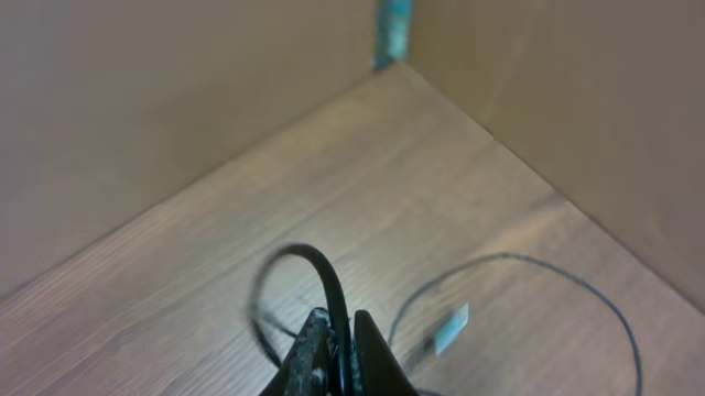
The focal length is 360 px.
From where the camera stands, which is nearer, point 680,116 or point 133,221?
point 680,116

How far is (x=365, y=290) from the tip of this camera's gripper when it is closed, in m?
0.428

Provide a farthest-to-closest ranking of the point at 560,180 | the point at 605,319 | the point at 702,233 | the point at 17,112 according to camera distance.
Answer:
the point at 560,180 > the point at 605,319 > the point at 702,233 > the point at 17,112

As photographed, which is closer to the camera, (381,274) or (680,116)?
(680,116)

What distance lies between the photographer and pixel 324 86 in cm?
64.2

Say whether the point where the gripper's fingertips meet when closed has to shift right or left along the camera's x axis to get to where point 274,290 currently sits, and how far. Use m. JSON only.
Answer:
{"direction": "left", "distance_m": 0.107}

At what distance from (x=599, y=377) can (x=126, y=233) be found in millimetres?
706

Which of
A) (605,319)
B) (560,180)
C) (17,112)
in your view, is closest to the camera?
(17,112)

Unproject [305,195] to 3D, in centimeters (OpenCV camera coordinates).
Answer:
(-7.1, -0.2, 58.5)

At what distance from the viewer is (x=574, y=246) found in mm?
523

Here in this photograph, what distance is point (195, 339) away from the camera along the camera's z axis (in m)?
0.491

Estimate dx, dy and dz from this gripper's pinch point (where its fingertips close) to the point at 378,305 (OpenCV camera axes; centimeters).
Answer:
(4.1, 11.8, 40.5)

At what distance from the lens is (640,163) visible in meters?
0.434

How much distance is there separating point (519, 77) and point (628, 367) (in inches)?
16.10

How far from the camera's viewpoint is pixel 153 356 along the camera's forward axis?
0.483 metres

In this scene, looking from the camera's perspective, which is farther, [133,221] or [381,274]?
[133,221]

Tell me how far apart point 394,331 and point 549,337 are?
0.204m

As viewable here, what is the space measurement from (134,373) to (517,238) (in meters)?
0.570

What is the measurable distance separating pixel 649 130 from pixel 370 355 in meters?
0.489

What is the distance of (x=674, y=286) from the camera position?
496 mm

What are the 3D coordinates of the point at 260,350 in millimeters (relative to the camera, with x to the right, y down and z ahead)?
(-120, 208, 481)

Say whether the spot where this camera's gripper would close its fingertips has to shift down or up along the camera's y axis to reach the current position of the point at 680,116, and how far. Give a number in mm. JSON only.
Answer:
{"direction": "up", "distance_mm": 119}

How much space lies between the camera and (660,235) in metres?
0.471

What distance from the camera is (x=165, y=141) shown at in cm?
51.0

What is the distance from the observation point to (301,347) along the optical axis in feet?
0.232

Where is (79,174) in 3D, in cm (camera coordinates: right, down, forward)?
(-35.2, -2.9, 46.3)

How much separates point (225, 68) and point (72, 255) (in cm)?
37.7
